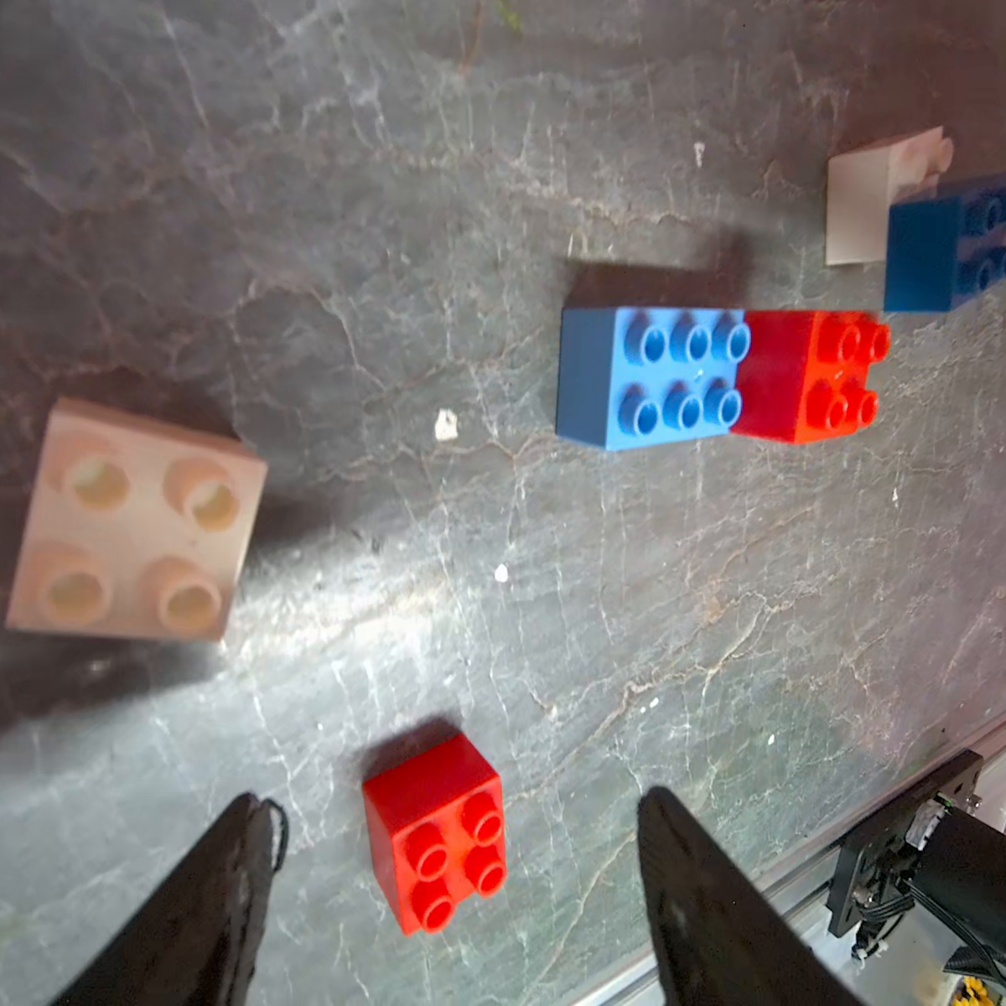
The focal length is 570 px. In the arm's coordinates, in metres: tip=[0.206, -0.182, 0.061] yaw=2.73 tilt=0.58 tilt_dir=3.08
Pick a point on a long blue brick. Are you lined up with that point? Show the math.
Long blue brick: pixel (645, 361)
Where the gripper would land: (343, 670)
Gap right in the image ~ 0.069 m
Gap up in the image ~ 0.067 m
Image right, in the arm's axes = (cos(yaw), sin(yaw)) = (cos(2.73), sin(2.73)) = (-0.916, 0.400)
Image up, in the arm's axes = (-sin(yaw), cos(yaw)) = (-0.400, -0.916)
Move = gap right * image right + gap up * image up = 0.069 * (-0.916, 0.400) + 0.067 * (-0.400, -0.916) = (-0.090, -0.034) m
Goal = tip + move = (0.206, -0.182) + (-0.090, -0.034) = (0.116, -0.216) m
Distance to move = sqrt((-0.090)**2 + (-0.034)**2) = 0.096 m
Lined up (within 0.02 m)? 0.096 >= 0.02, so no
